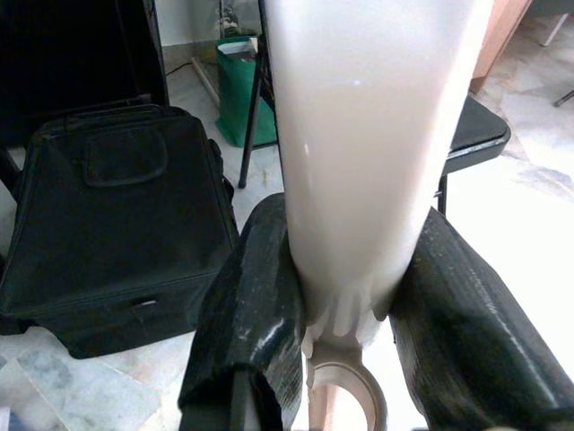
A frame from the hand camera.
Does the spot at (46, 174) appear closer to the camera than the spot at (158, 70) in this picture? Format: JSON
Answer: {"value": true}
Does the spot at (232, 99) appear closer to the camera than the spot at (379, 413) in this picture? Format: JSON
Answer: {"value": false}
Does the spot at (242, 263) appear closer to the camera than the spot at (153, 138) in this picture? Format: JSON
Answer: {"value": true}
